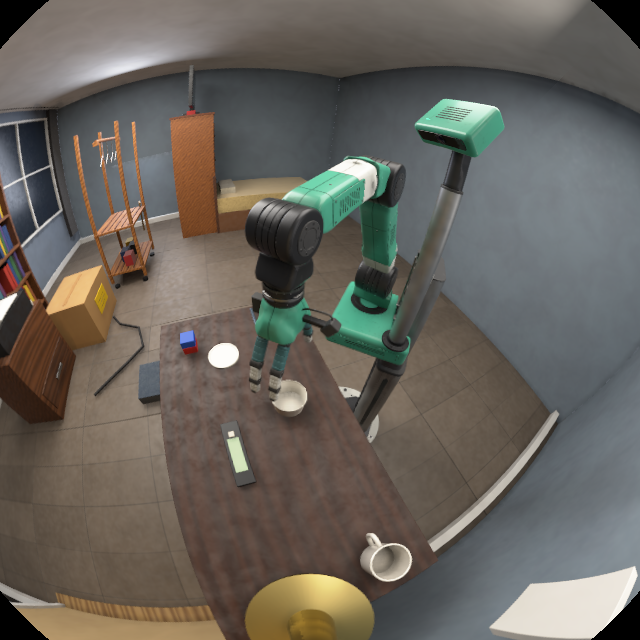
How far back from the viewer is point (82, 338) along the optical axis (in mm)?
1558

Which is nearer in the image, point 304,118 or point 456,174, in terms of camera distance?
point 456,174

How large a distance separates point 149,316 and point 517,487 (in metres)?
3.311

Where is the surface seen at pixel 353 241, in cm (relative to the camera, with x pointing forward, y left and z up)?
(347.4, -47.9, 112.2)

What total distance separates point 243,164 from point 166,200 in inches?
60.40

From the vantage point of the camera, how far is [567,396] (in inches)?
55.66

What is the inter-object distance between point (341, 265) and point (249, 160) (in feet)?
9.233

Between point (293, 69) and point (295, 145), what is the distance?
151.8 centimetres

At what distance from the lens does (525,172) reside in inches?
55.28

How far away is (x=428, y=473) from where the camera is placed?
1284 millimetres

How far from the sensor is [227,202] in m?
3.107

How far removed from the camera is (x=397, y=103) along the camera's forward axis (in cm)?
238.2

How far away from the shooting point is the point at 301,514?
470 mm

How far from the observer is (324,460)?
58.0 cm

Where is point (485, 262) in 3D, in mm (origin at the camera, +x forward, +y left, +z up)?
(2117, -1661, 577)

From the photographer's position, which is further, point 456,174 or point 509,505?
point 509,505

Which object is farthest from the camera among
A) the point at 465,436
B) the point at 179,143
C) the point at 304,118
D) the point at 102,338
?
the point at 304,118

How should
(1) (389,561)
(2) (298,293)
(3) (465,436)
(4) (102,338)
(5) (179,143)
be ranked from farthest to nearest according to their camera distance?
(5) (179,143) → (4) (102,338) → (3) (465,436) → (1) (389,561) → (2) (298,293)

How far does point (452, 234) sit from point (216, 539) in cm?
301.4

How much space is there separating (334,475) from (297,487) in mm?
98

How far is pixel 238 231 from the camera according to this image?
3.411 m

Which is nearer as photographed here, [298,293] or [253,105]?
[298,293]

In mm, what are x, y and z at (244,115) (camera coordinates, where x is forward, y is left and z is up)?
(3158, 1277, 3458)
